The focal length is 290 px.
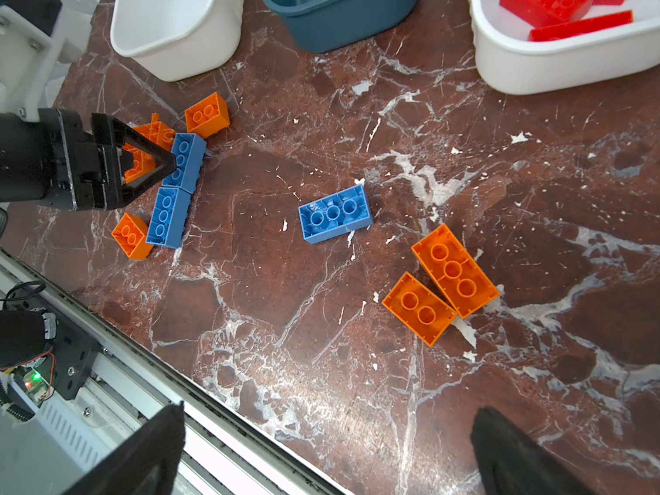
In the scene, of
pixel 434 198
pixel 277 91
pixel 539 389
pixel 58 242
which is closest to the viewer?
pixel 539 389

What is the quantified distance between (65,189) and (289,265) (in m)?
0.18

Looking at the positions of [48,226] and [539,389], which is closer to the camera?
[539,389]

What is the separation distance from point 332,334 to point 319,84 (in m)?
0.25

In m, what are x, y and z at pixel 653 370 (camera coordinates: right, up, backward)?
(0.215, -0.076, -0.199)

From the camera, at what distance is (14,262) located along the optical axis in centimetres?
46.0

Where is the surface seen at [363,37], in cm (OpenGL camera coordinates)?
(3.5, 20.8, -31.6)

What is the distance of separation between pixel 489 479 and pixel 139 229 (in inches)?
15.16

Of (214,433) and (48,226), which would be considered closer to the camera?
(214,433)

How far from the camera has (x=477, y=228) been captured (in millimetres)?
251

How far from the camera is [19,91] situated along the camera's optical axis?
0.683 ft

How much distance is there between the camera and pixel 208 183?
355 millimetres

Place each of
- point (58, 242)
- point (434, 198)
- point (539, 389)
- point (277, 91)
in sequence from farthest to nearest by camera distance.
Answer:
point (58, 242), point (277, 91), point (434, 198), point (539, 389)

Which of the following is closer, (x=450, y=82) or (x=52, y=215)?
(x=450, y=82)

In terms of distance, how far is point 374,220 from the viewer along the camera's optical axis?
281mm

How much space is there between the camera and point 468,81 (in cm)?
27.9

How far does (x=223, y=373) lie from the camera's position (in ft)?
0.98

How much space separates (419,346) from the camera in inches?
9.68

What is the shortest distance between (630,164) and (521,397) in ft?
0.60

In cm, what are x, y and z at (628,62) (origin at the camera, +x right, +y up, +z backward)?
(21.2, 12.3, -21.7)

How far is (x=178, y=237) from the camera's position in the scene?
1.121 ft

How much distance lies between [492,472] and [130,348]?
0.39m

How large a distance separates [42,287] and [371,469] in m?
0.47
